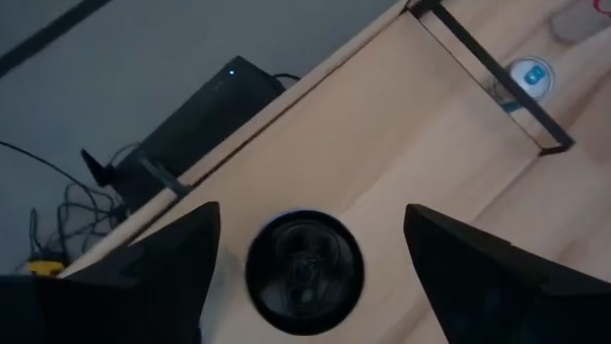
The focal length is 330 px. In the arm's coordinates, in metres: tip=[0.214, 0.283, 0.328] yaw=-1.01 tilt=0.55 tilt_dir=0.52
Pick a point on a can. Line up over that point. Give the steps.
Can: pixel (531, 73)
Where the gripper would land: (312, 224)
Error right in the picture ~ 0.254 m
Error up in the picture ~ 0.162 m
Picture right, in the arm's axes = (cos(yaw), sin(yaw)) = (cos(-1.01), sin(-1.01)) = (0.532, -0.847)
Picture up, in the arm's axes = (-sin(yaw), cos(yaw)) = (0.847, 0.532)
Move = error right * picture right + error up * picture up = 0.254 * (0.532, -0.847) + 0.162 * (0.847, 0.532) = (0.272, -0.129) m
Goal = tip + move = (0.214, 0.283) + (0.272, -0.129) = (0.486, 0.154) m
Distance to move = sqrt(0.272**2 + (-0.129)**2) = 0.301 m
Already lined up (within 0.02 m)? 0.301 >= 0.02, so no
